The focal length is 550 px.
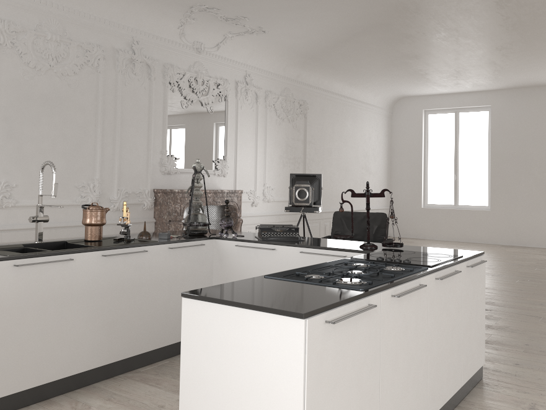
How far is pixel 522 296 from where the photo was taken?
6959mm

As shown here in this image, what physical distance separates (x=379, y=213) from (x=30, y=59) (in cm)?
507

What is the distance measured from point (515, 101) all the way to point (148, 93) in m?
9.48

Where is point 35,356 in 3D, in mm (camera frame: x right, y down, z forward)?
(-1411, 896, 3322)

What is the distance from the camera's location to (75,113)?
680 cm

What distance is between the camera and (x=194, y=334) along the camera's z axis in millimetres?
2202

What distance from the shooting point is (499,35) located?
866 cm

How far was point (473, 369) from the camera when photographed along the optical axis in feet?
12.1

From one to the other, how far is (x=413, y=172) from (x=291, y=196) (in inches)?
278

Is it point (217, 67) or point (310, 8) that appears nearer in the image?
point (310, 8)

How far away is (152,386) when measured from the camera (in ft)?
12.0

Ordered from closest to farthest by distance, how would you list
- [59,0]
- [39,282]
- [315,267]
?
[315,267], [39,282], [59,0]

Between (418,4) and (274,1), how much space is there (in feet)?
6.38

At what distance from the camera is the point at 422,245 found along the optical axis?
12977 mm

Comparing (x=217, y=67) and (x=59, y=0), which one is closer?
(x=59, y=0)

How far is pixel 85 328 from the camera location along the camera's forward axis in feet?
11.8

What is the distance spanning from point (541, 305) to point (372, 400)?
16.1ft

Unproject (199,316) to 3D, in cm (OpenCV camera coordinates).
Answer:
(-29, 44, 219)

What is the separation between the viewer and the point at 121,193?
7444 mm

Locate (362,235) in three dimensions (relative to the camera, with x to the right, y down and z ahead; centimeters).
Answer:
(130, 44, 802)

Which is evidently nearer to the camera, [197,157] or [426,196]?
[197,157]

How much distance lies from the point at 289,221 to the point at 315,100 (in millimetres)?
2730

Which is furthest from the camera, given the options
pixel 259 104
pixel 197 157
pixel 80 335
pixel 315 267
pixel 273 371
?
pixel 259 104
